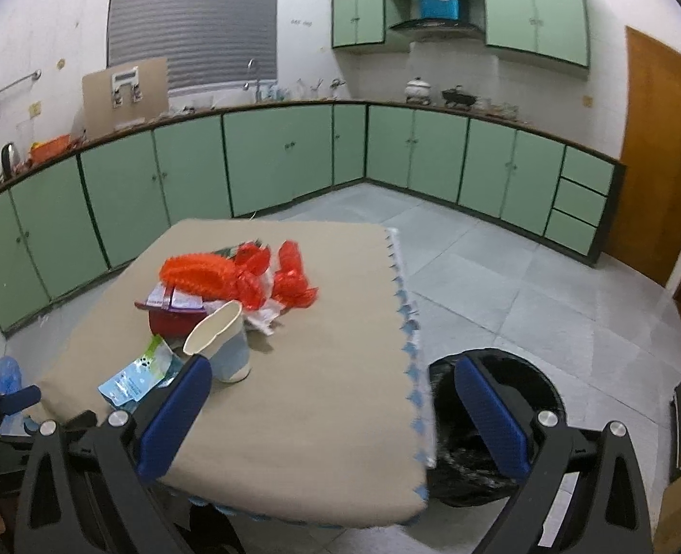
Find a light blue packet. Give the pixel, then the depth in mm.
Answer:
(140, 376), 277 mm

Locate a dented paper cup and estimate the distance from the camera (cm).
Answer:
[222, 343], 28.2 cm

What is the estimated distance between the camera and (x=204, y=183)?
5.160 ft

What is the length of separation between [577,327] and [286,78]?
2764mm

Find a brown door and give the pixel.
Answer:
[658, 162]

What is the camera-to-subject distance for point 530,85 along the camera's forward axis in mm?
1636

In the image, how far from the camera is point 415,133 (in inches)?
82.53

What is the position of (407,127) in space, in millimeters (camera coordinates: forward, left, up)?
(2120, -549, 1206)

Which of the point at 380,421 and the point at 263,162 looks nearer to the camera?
the point at 380,421

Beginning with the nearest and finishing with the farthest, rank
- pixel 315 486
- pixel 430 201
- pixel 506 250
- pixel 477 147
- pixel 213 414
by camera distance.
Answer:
pixel 315 486
pixel 213 414
pixel 506 250
pixel 477 147
pixel 430 201

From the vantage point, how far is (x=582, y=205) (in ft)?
4.651

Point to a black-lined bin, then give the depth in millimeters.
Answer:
[499, 426], 73 millimeters

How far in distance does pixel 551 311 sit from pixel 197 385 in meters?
1.531

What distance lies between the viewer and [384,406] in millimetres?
297

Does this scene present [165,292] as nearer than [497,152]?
Yes

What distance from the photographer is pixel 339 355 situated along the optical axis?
357 millimetres

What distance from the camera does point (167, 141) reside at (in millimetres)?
1276

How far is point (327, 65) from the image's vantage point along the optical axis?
2.351 meters

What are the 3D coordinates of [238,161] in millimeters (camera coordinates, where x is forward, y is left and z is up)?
(1669, 637, 724)

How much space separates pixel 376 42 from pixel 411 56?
441 mm

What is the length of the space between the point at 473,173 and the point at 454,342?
145.1 cm

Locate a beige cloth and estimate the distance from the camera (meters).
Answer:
(333, 384), 0.322 meters
